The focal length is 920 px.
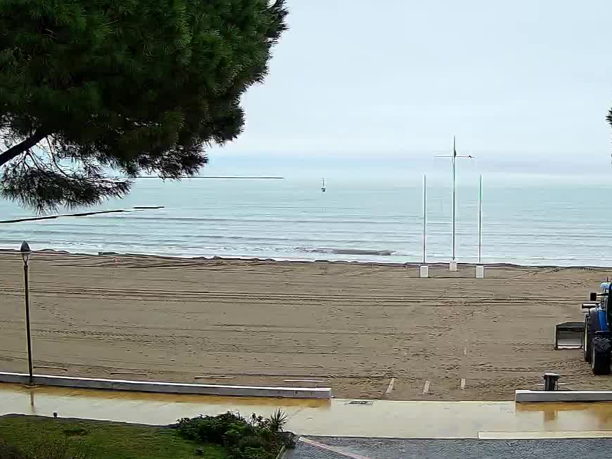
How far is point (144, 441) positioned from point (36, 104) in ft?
21.1

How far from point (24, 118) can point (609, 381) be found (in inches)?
528

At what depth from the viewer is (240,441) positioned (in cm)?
1173

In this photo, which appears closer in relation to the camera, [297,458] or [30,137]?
[30,137]

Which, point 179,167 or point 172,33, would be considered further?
point 179,167

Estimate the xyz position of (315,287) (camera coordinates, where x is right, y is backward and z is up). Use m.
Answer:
(0.39, -35.88, -2.24)

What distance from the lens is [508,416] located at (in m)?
13.6

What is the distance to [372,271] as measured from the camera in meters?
41.8

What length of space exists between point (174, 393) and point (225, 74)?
926 centimetres

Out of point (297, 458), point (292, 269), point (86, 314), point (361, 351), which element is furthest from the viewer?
point (292, 269)

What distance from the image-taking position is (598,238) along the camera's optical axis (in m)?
67.9

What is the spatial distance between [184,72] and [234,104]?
96.2 inches

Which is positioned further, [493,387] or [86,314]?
[86,314]

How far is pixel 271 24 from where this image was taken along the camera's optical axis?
935 centimetres

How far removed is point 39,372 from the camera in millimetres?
19776

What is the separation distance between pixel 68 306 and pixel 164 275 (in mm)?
9894

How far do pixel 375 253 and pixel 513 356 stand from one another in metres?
35.7

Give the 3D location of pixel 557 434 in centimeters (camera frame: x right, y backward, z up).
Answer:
(351, -1245, -289)

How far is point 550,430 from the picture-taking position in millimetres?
12693

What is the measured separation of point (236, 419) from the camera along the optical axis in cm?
1266

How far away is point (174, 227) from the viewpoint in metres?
80.9

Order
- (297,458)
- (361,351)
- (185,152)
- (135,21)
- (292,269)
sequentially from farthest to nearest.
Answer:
(292,269), (361,351), (297,458), (185,152), (135,21)

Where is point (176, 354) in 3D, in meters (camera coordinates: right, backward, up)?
(-3.01, -22.47, -2.97)
